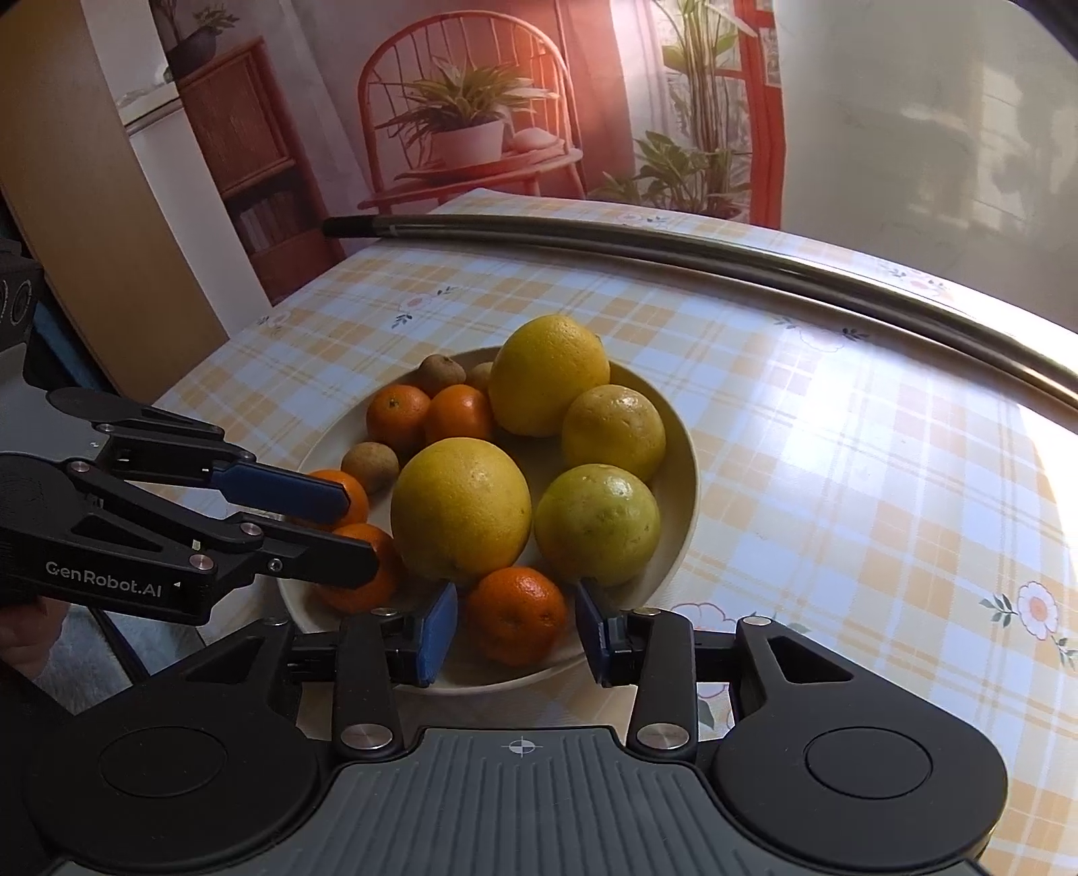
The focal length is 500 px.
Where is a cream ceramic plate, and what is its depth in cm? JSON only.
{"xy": [465, 673], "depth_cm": 17.1}
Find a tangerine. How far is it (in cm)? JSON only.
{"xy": [514, 612], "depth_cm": 15.4}
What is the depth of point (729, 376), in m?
0.273
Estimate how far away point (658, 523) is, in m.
0.181
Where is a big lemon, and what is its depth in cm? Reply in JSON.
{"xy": [462, 500], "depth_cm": 17.8}
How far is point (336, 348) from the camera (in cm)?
38.8
